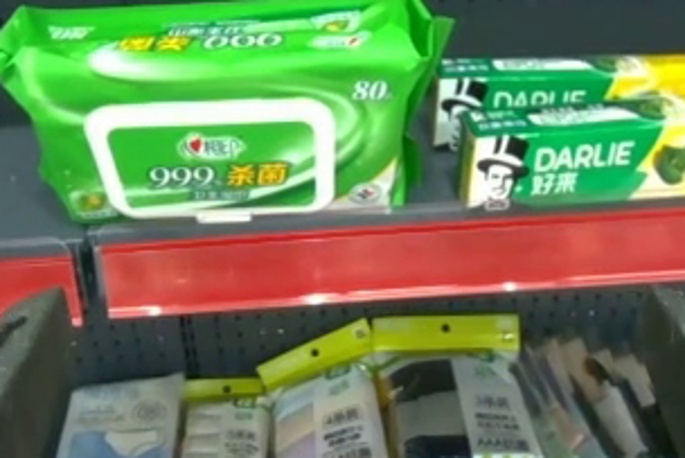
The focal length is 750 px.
(1) Measure the green wipes pack at pixel (221, 111) for me, longest side. [cm] Digits only.
Solution: 17.7
(2) What's the green wipes pack at pixel (221, 111)'s width? [cm] Digits only.
Solution: 10.4
